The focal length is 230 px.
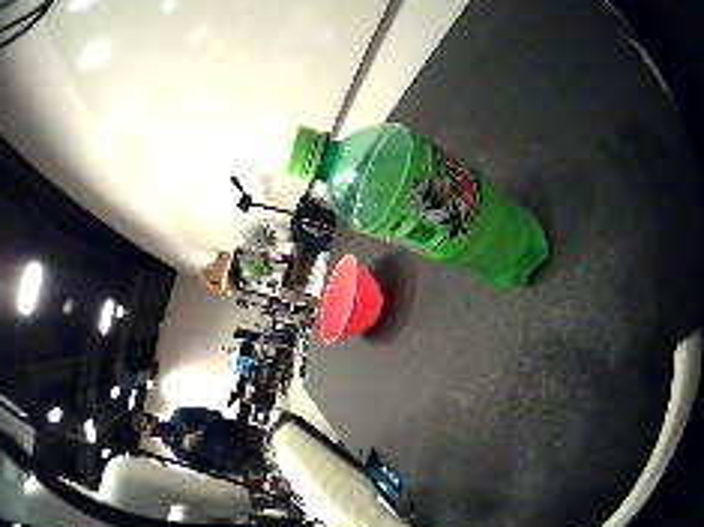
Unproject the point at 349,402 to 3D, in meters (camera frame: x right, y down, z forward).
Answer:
(0.004, 0.276, 0.414)

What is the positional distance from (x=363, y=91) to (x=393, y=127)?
0.698m

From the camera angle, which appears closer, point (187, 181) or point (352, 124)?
point (352, 124)

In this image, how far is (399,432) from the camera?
261mm

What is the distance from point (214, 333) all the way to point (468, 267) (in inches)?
242.55

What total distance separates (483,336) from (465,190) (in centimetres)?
15.9

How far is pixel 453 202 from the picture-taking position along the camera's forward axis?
126 mm

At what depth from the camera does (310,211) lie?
129.1cm

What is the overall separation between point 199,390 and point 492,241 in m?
6.546

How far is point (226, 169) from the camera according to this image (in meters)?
1.107

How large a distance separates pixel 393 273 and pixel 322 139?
0.342 meters

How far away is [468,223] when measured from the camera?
5.27 inches

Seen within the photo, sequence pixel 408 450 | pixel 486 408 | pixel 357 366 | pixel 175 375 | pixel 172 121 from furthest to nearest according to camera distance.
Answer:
pixel 175 375 → pixel 172 121 → pixel 357 366 → pixel 408 450 → pixel 486 408

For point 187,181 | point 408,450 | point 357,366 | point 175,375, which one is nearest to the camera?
point 408,450

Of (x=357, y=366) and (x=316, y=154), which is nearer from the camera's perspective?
(x=316, y=154)

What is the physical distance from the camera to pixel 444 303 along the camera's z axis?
0.940ft

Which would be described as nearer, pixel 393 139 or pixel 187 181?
pixel 393 139

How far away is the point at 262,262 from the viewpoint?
1507 mm

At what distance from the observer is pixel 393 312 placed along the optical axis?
0.395 metres

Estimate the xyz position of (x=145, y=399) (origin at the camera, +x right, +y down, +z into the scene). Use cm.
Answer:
(-516.2, 360.7, 373.6)

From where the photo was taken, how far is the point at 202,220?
1.775 meters

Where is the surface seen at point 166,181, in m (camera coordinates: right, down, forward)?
(-1.263, -0.608, 1.213)

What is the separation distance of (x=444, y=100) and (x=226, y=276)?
99.33 inches
